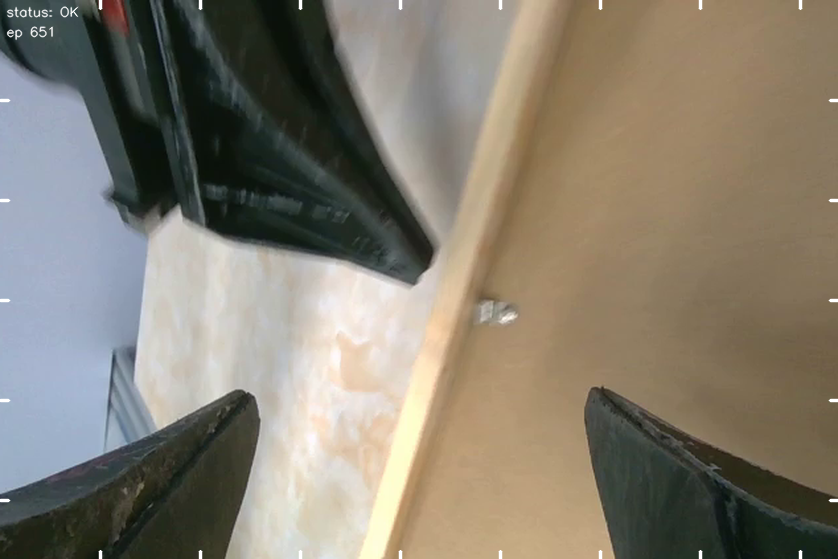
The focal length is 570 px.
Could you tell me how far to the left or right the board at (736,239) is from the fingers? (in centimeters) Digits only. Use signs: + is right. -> 8.2
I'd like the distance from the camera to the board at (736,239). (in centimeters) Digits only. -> 14.8
